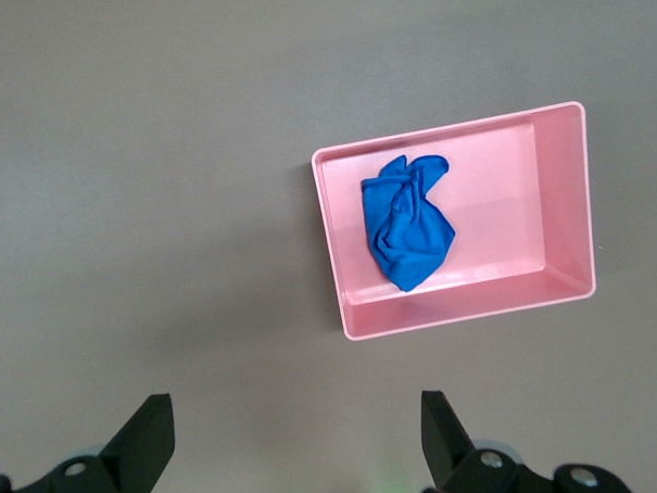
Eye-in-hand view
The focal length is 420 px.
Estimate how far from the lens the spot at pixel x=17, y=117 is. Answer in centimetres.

Approx. 56 cm.

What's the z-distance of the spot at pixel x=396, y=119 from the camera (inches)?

Approx. 23 in.

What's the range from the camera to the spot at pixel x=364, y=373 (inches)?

Approx. 26 in.

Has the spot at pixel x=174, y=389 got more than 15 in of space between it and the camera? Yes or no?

Yes.

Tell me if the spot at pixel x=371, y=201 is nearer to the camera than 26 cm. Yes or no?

No.

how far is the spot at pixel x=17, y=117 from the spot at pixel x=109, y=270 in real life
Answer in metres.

Approx. 0.24 m.

